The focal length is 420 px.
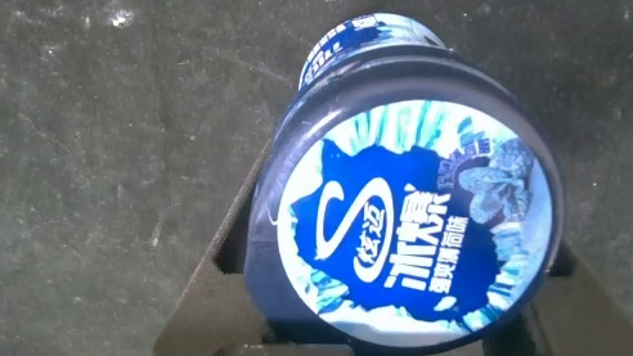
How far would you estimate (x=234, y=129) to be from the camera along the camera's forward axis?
5.50 inches

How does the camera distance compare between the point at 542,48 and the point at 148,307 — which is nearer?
the point at 542,48

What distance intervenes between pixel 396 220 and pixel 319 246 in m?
0.013

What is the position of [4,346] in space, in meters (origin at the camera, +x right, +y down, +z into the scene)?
(-0.153, 0.083, 0.219)

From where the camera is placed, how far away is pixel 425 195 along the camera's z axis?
63mm

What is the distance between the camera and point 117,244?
17.4 cm

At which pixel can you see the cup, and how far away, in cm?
(407,229), 6.5 cm

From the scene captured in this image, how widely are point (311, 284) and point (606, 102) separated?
0.108 meters

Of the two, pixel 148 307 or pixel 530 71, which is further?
pixel 148 307

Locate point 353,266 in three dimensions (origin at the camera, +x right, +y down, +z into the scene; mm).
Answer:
(6, 14, 67)

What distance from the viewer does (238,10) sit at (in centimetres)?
12.0

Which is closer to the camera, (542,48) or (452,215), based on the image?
(452,215)

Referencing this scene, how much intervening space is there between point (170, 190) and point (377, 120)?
115 millimetres

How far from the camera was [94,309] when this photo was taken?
0.643 ft

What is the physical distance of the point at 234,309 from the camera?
3.01 inches

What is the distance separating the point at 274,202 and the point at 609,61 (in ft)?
0.356

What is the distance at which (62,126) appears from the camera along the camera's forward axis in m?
0.149

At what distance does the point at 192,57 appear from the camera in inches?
5.09
